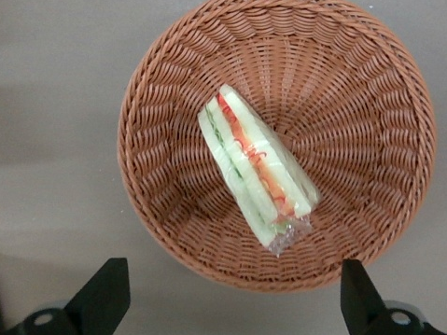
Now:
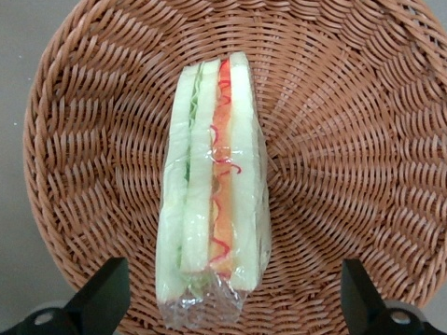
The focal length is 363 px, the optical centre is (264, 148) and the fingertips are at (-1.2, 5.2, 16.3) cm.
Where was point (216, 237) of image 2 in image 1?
[274, 196]
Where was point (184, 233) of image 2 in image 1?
[256, 204]
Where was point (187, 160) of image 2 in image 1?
[234, 167]
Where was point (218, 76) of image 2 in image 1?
[220, 107]
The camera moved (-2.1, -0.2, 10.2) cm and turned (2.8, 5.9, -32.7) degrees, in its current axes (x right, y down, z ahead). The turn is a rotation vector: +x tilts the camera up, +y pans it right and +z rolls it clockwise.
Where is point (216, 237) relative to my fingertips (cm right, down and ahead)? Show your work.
In image 1: (274, 196)
Lens distortion: small
Without the rotation = (274, 196) rotated by (-2.8, -5.9, 32.7) degrees = (206, 201)
Disparity in y = 201 − 237 = -36 px
Pixels from centre = 201 − 148 = 53 px
Depth = (focal length × move down − pixels from centre × move ahead) / disparity = (363 × (-0.2) − 53 × 10.2) / (-36) = (-72.6 − 540.6) / (-36) = -613.2 / (-36) = 17.0 cm
Right of the camera = (x − centre x) × depth / focal length = (216 − 264) × 17.0 / 363 = -2.2 cm
Down from the camera = (y − centre y) × depth / focal length = (237 − 148) × 17.0 / 363 = 4.2 cm
From the fingertips = (right, down, depth) − fingertips = (-2.2, 4.2, 17.0) − (-1.2, 5.2, 16.3) = (-1.0, -1.0, 0.7) cm
Is that point where the fingertips would close? maybe
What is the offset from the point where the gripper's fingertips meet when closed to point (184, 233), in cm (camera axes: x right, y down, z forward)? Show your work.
In image 1: (256, 204)
Lens distortion: small
Without the rotation = (256, 204) rotated by (-2.8, -5.9, 32.7) degrees = (185, 198)
Disparity in y = 198 − 233 = -35 px
Pixels from centre = 198 − 148 = 50 px
Depth = (focal length × move down − pixels from centre × move ahead) / disparity = (363 × (-0.2) − 50 × 10.2) / (-35) = (-72.6 − 510) / (-35) = -582.6 / (-35) = 16.6 cm
Right of the camera = (x − centre x) × depth / focal length = (184 − 264) × 16.6 / 363 = -3.7 cm
Down from the camera = (y − centre y) × depth / focal length = (233 − 148) × 16.6 / 363 = 3.9 cm
From the fingertips = (right, down, depth) − fingertips = (-3.7, 3.9, 16.6) − (-1.2, 5.2, 16.3) = (-2.5, -1.3, 0.3) cm
Is that point where the fingertips would close? maybe
